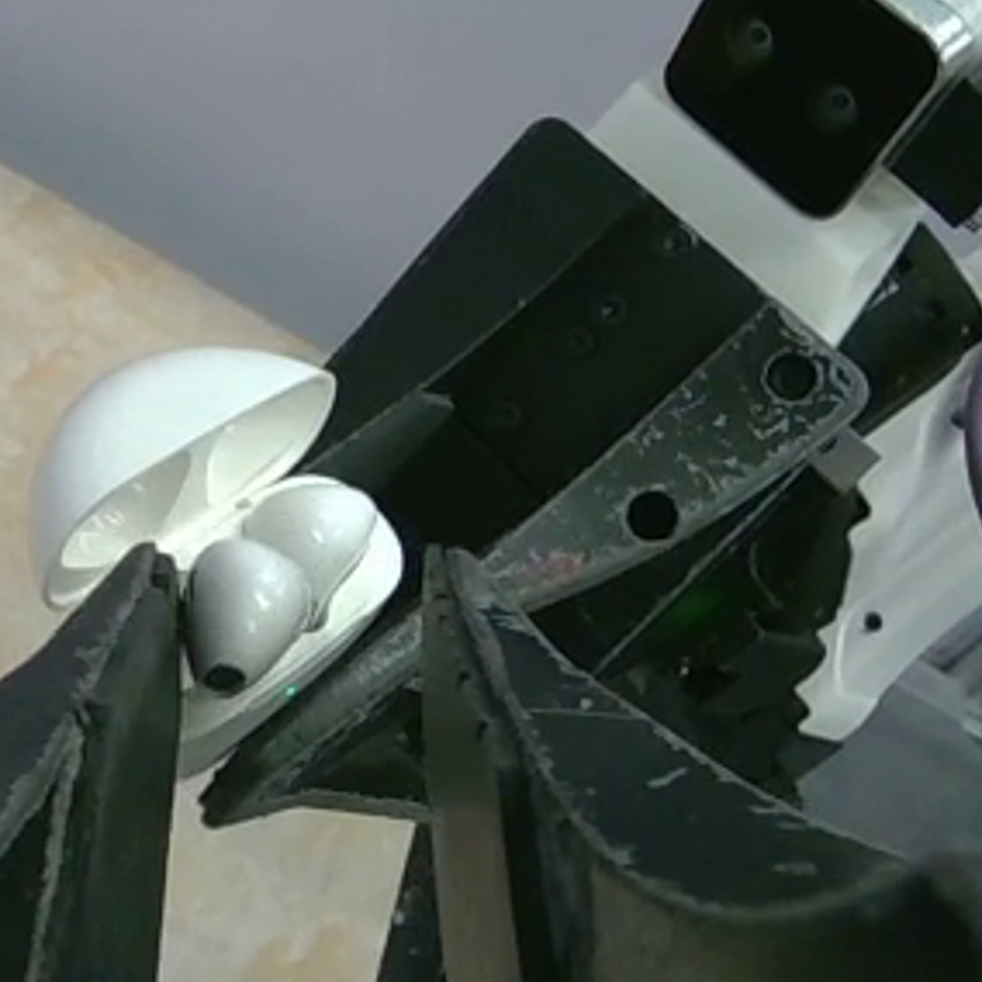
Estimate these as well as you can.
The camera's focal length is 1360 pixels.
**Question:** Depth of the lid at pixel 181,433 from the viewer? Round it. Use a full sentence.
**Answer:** The z-distance from the camera to the lid at pixel 181,433 is 15 centimetres.

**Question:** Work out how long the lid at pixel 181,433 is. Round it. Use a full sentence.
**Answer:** In real life, the lid at pixel 181,433 is about 4 centimetres long.

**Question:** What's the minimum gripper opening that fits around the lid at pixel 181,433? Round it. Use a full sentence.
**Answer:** Measured across, the lid at pixel 181,433 comes to 2 centimetres.

